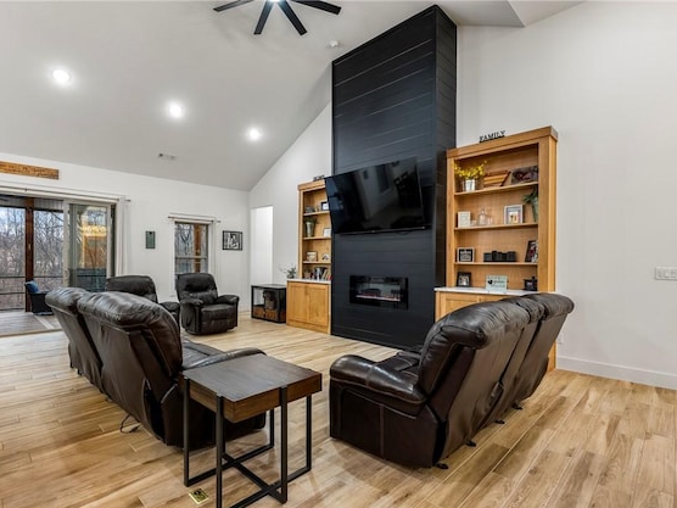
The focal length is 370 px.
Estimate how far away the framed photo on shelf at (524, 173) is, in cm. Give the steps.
Edges: (510, 176), (538, 173)
Real span ≈ 33.2 cm
Span in the image = √((538 - 510)² + (176 - 173)²) = 28 px
Depth = focal length · real span / span in the image = 370 · 33.2 / 28 = 438.7 cm
